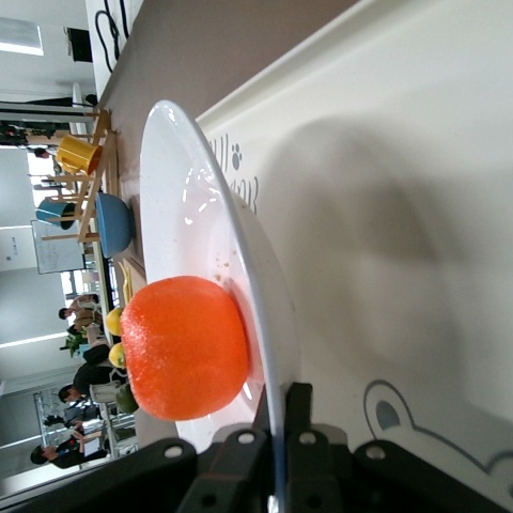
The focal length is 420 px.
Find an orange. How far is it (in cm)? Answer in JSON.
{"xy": [184, 342], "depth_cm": 18.8}
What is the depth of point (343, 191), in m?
0.184
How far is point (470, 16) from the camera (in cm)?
11.9
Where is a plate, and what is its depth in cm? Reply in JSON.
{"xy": [201, 230], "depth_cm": 24.4}
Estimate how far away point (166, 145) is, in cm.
21.9
